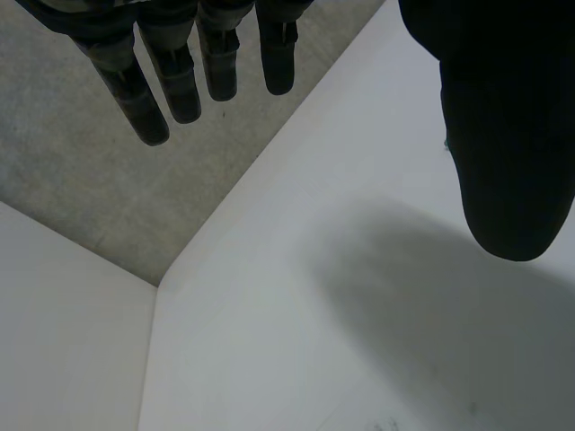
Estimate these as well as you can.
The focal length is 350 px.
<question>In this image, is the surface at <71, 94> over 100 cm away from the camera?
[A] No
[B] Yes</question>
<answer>[A] No</answer>
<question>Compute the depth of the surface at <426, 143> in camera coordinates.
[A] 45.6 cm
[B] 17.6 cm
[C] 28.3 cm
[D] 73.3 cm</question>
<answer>[C] 28.3 cm</answer>
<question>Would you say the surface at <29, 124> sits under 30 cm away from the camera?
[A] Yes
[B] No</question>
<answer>[B] No</answer>
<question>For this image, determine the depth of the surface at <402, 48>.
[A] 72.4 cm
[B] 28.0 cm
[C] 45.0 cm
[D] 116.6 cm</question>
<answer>[C] 45.0 cm</answer>
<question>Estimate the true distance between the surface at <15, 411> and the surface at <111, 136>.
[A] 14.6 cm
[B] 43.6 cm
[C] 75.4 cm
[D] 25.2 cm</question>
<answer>[B] 43.6 cm</answer>
